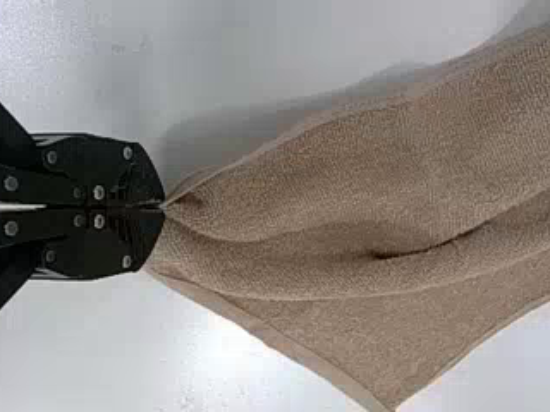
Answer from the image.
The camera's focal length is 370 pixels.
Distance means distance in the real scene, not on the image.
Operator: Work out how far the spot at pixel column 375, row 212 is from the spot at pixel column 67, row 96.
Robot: 0.180m
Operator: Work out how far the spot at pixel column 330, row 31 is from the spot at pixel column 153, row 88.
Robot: 0.096m
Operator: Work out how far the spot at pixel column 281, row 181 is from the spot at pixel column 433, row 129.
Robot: 0.095m
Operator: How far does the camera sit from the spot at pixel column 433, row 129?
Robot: 0.214m
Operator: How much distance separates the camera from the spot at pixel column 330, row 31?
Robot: 0.193m
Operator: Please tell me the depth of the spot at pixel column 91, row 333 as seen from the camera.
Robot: 0.245m
